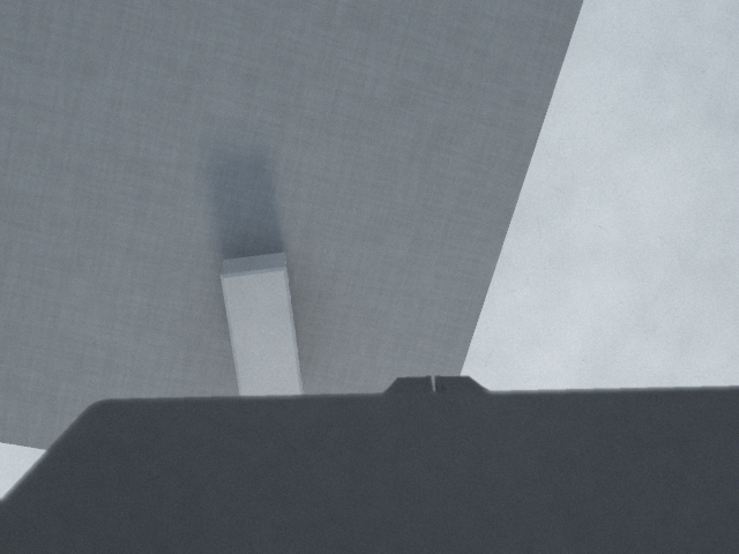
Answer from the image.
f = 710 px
depth of the block at x=261, y=324
(in centimeters) A rough figure will do. -> 28
So how far away from us is point x=180, y=112 in this picture, in centimeters? A rough figure will do. -> 28
Of point x=35, y=5 and point x=642, y=263, which has the smaller depth? -> point x=35, y=5
Give me the depth of point x=360, y=245. (in centimeters) A rough figure will do. -> 30
How far away from the viewer does point x=29, y=324 sit, in centimeters? A rough figure will do. -> 29
Next, the distance between the block at x=261, y=324 and point x=29, y=324. (in centimeters) A rough figure will do. -> 10
Quick one: depth of point x=540, y=208, in centimeters? A rough figure will do. -> 31
If I'm looking through this camera, how far away is point x=233, y=139, in centimeters? A rough figure will do. -> 28
